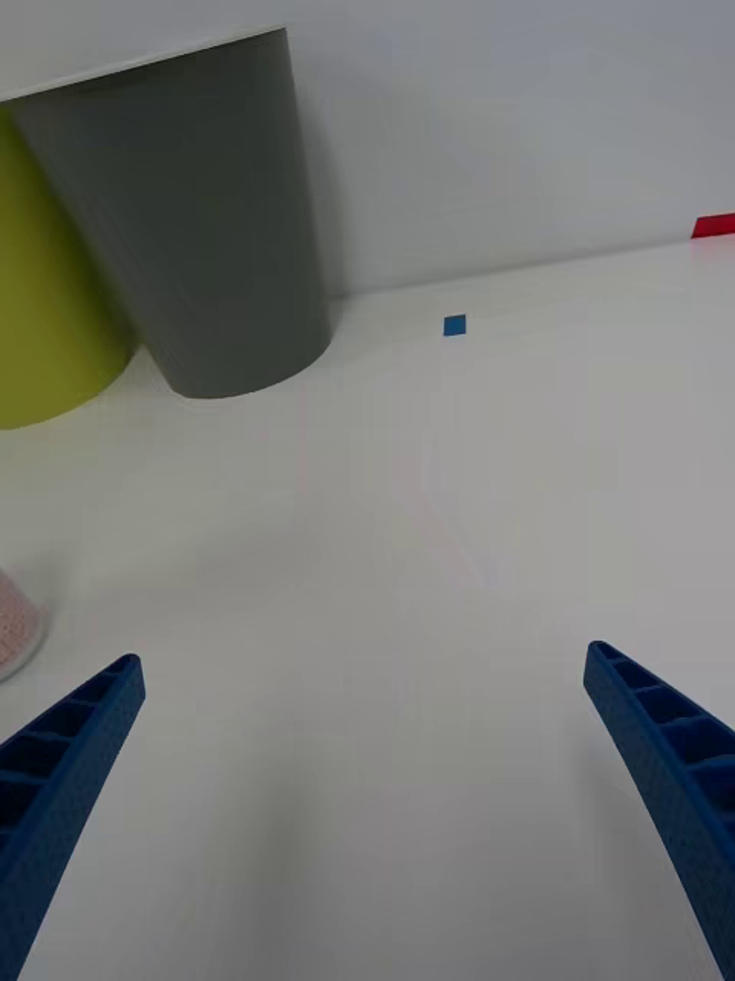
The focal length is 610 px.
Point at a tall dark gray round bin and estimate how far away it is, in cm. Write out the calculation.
Pixel: (198, 200)
Opposite edges: (148, 66), (235, 393)
Size in the image = √((235 - 148)² + (393 - 66)²) = 338 px
True size ≈ 22.5 cm
Distance from the camera = focal length · true size / size in the image = 610 · 22.5 / 338 = 40.6 cm
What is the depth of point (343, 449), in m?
0.407
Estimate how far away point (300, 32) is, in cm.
48.0
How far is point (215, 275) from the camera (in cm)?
43.0
